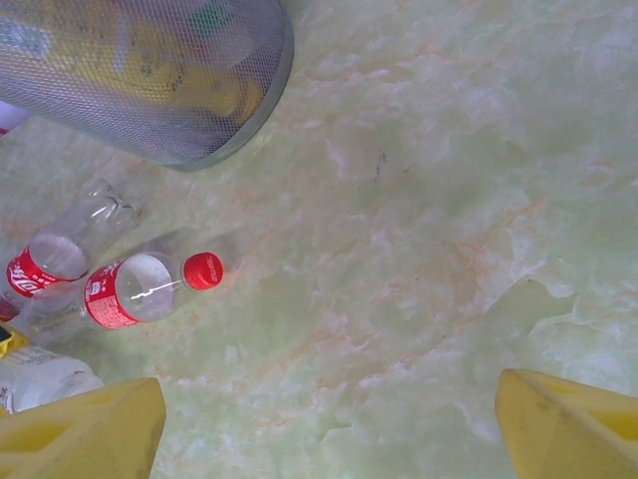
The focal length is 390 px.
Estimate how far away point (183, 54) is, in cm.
28.1
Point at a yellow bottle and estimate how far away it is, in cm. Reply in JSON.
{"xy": [94, 42], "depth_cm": 23.9}
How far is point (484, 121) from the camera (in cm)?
26.9
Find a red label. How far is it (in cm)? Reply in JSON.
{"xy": [105, 308], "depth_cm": 33.4}
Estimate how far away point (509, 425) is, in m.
0.089
